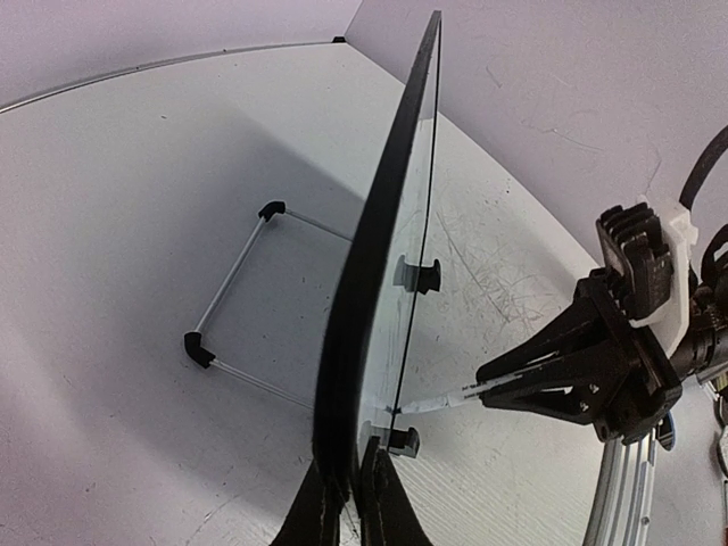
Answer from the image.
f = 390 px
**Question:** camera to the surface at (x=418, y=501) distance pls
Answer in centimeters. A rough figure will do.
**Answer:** Approx. 24 centimeters.

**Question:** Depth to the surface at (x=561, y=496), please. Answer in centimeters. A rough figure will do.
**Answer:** Approx. 29 centimeters.

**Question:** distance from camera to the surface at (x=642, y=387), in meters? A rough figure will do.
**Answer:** Approx. 0.16 meters.

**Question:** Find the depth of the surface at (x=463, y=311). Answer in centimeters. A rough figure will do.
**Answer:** Approx. 37 centimeters.

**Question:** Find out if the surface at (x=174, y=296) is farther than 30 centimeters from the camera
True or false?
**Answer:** False.

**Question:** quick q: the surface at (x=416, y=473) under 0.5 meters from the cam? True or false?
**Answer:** True.

